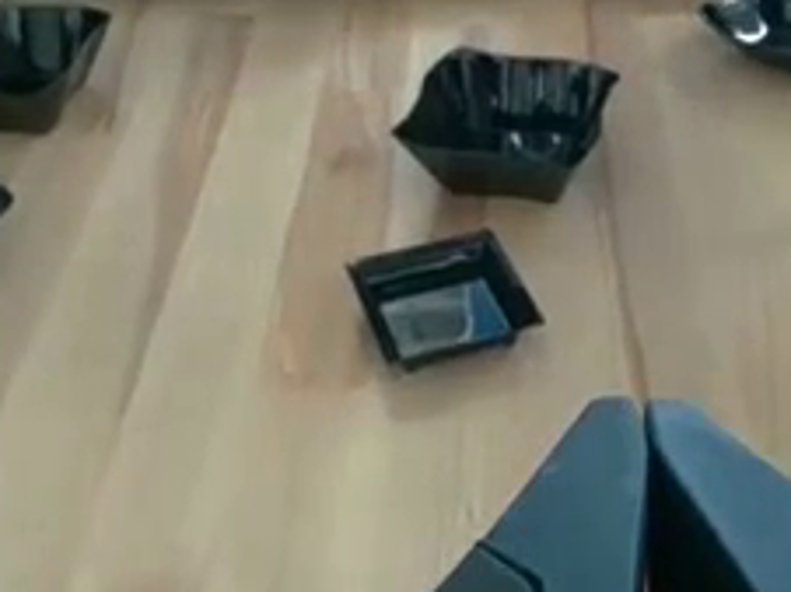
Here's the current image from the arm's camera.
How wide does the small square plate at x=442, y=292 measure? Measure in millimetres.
60 mm.
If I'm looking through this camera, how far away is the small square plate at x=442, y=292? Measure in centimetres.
46 cm.
